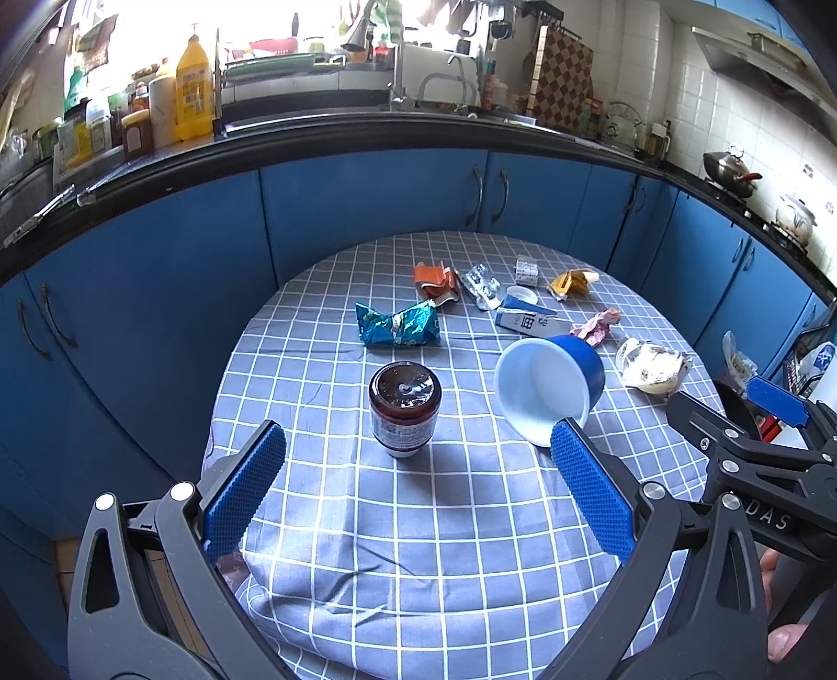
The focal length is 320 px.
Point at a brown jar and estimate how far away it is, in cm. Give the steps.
Location: (404, 408)
Edge pixels: (370, 412), (439, 405)
Span in the image = sqrt((439 - 370)**2 + (412 - 405)**2) = 69 px
Physical span ~ 4.1 cm
Depth = focal length * physical span / span in the image = 320 * 4.1 / 69 = 19.0 cm
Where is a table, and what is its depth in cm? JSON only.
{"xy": [418, 601], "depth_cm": 14.8}
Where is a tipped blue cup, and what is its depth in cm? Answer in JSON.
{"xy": [550, 387], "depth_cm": 26.3}
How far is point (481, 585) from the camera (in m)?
0.157
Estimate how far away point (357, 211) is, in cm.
43.3
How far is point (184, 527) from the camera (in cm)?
5.0
